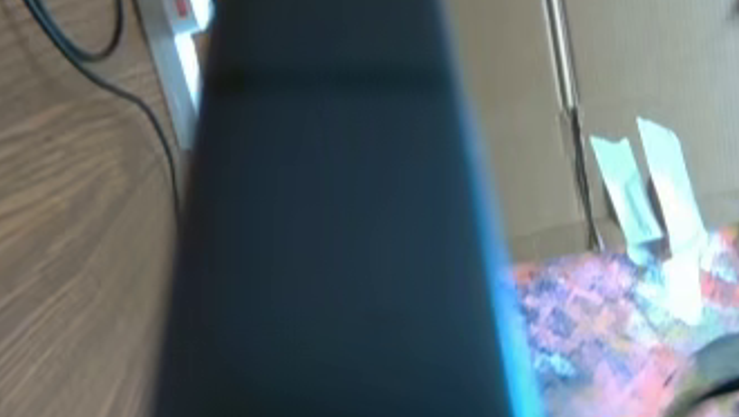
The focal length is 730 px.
Distance, the point at (713, 258) to the point at (54, 348) (inches)? Roughly is fine. ~41 inches
Point to any strip, then give the depth in inches. (169, 1), 23 inches
Please give distance of the point at (652, 211) from the point at (511, 207). Give it in inches. Roughly is fine. ~8 inches
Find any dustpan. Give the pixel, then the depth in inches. not visible
